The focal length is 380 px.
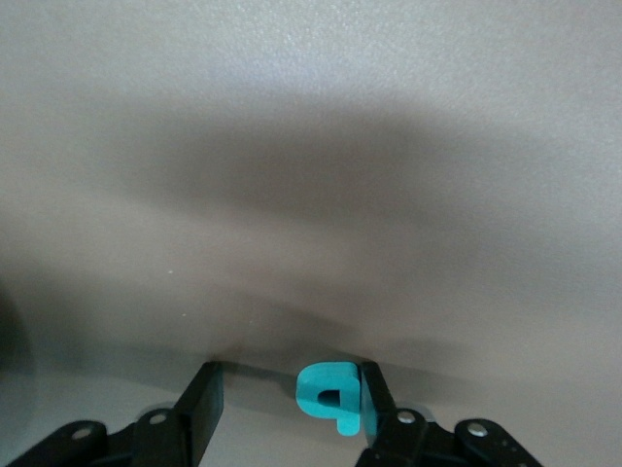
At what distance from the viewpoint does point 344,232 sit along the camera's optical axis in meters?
0.130

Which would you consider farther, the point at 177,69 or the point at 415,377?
the point at 415,377

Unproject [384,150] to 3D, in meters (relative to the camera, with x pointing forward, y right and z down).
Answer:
(0.120, 0.022, -0.028)

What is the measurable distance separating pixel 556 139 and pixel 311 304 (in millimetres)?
98

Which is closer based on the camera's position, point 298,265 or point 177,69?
point 177,69

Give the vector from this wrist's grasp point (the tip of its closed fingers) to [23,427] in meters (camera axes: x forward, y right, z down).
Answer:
(0.001, -0.118, 0.022)

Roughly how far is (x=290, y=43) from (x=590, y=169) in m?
0.103

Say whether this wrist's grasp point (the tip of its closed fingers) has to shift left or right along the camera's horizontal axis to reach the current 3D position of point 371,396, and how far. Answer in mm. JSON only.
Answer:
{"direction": "right", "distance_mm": 30}

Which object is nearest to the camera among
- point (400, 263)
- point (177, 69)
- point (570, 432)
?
point (177, 69)

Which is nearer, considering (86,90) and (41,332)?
(86,90)

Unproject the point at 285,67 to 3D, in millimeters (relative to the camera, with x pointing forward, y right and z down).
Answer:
(112, -9, -51)

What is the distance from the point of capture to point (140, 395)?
0.158m

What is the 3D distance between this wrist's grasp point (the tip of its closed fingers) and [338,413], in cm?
2.6

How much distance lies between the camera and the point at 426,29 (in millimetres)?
107

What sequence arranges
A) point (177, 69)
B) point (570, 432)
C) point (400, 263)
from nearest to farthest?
1. point (177, 69)
2. point (400, 263)
3. point (570, 432)

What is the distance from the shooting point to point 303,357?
14.9 centimetres

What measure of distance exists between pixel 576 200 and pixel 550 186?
0.011 meters

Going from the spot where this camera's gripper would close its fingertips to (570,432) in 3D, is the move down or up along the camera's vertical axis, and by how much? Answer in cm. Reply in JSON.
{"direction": "down", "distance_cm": 2.1}

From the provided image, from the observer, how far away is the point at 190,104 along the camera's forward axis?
0.116 meters

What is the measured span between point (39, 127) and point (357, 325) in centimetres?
12.7

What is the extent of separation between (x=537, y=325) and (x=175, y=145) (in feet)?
0.477

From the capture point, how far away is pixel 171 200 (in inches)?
5.01

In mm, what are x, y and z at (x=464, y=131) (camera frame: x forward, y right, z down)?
(117, 47, -33)

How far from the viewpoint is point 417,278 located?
0.445ft

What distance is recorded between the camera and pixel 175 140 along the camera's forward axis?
0.120m

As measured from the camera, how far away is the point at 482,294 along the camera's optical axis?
0.137m

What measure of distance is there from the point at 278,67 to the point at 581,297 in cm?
13.3
